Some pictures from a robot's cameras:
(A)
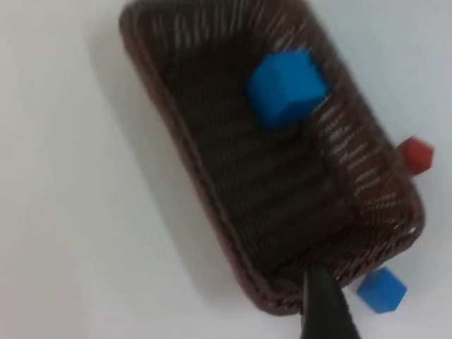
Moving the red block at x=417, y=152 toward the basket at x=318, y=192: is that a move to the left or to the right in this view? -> Left
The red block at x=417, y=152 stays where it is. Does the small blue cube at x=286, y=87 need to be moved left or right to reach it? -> Right
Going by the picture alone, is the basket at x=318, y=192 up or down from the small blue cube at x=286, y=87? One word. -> Down
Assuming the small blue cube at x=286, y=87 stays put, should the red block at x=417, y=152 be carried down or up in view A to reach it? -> Up
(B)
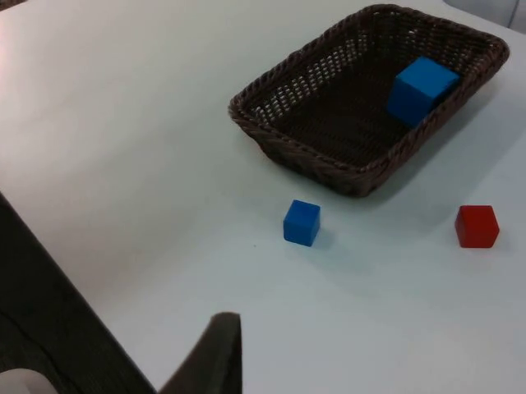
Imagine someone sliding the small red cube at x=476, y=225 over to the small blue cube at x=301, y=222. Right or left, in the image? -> Left
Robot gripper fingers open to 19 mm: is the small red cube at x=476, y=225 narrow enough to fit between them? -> No
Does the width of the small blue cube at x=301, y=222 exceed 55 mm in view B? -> No
